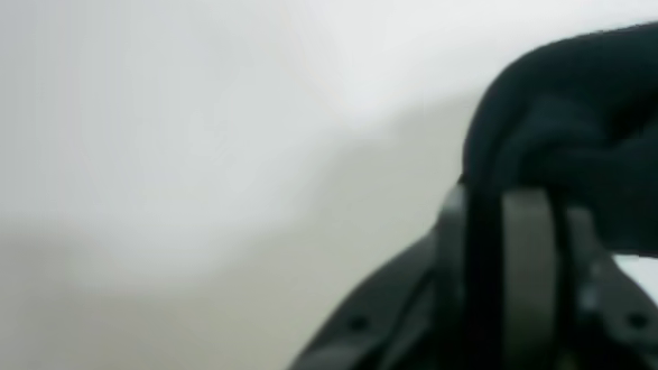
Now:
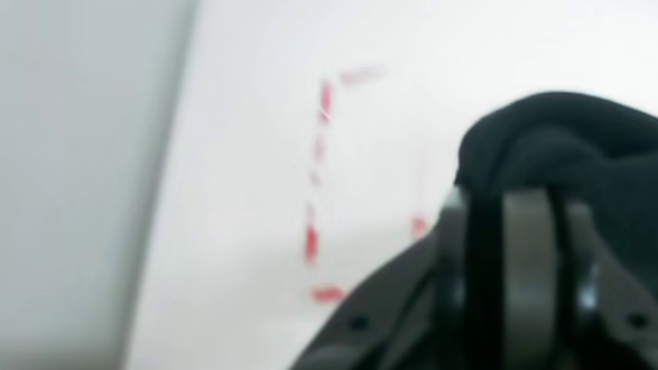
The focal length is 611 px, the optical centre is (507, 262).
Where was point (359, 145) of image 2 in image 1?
out of view
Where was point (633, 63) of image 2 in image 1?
out of view
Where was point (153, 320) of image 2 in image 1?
out of view
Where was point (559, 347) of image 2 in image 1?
on the gripper
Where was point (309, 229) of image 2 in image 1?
out of view
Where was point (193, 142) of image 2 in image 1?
out of view
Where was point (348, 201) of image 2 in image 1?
out of view
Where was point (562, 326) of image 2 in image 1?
on the gripper
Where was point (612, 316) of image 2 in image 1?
on the gripper
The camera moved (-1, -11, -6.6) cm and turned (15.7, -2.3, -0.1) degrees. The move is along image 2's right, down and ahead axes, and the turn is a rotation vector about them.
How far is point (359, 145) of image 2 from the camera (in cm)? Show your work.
Same point in image 1: out of view, so can't triangulate
Estimated depth ≈ 38.6 cm
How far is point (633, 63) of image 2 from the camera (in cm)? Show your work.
Same point in image 1: out of view, so can't triangulate
Estimated depth ≈ 31.9 cm
